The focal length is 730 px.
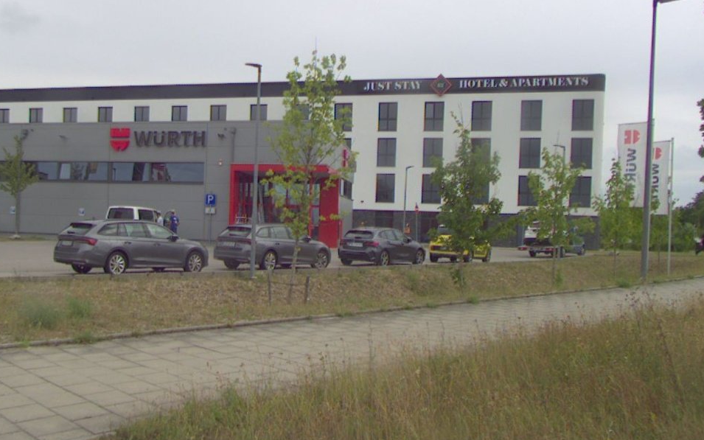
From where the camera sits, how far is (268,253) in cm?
2246

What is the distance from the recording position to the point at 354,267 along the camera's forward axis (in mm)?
25462

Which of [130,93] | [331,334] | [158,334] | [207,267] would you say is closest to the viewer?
[158,334]

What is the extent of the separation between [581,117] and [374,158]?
1765 centimetres

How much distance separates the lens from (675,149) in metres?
43.5

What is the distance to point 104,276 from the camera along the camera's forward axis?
57.4 ft

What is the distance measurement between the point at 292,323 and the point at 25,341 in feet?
11.8

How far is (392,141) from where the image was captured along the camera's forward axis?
227ft

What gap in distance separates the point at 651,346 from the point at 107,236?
531 inches

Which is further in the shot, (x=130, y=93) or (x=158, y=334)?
(x=130, y=93)

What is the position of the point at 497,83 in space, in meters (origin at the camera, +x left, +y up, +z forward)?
(-12.24, 11.48, 67.68)

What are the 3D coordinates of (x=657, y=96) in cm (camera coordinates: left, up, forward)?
(-763, 302, 2060)

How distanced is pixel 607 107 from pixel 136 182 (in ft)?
141

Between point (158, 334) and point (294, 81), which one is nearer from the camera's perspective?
point (158, 334)

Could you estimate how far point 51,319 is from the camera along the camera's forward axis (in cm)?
840

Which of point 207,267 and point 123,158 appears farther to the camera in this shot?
point 123,158

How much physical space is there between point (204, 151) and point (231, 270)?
20584 millimetres

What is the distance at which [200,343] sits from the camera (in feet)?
25.7

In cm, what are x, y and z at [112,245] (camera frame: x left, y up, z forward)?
(607, -60, 1785)

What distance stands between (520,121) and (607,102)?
7.02 m

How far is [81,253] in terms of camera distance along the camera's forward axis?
17.3 meters

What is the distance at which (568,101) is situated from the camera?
67066 mm

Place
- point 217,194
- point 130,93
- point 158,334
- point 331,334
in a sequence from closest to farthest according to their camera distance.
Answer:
point 158,334 → point 331,334 → point 217,194 → point 130,93
